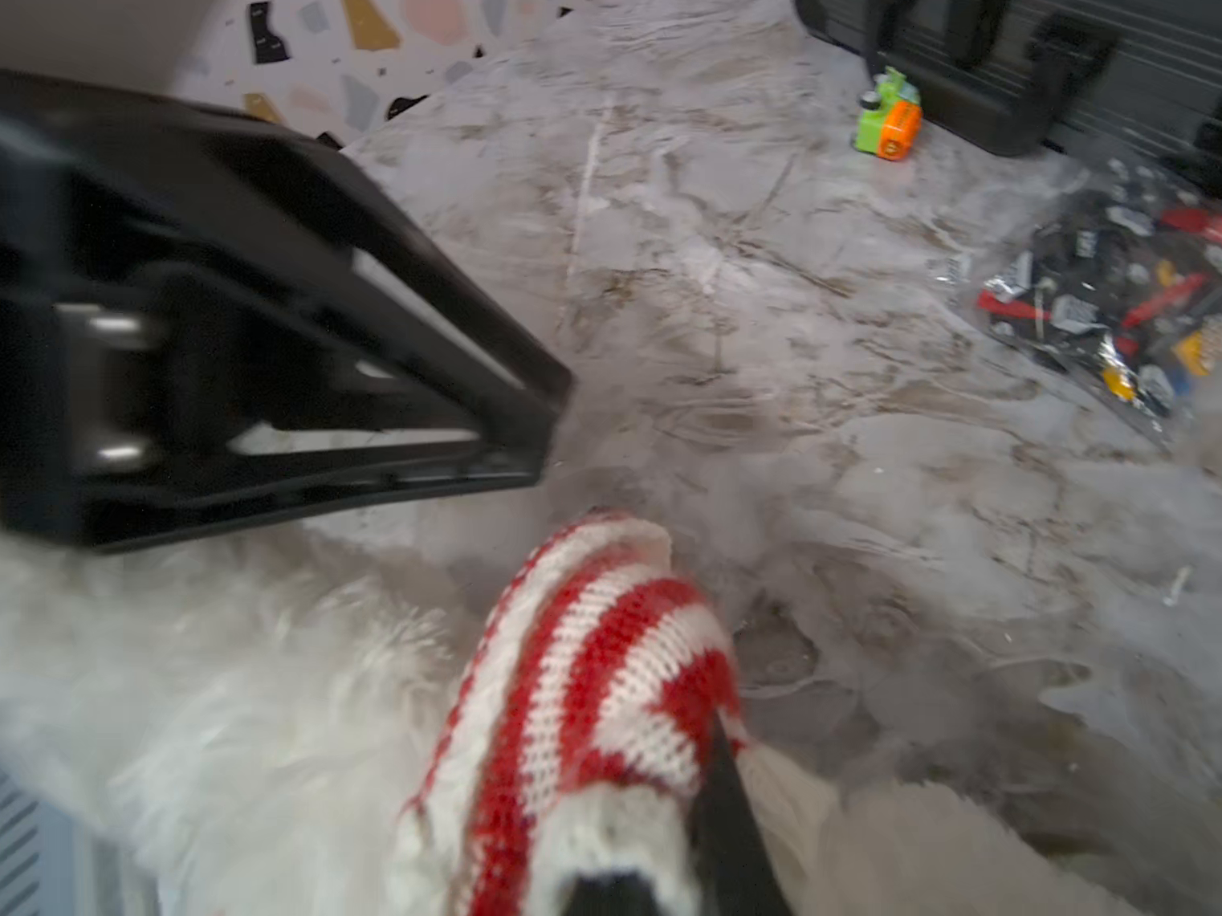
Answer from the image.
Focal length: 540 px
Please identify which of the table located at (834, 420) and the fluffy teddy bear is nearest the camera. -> the fluffy teddy bear
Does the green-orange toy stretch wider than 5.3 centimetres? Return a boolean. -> false
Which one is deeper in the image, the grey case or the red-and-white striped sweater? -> the grey case
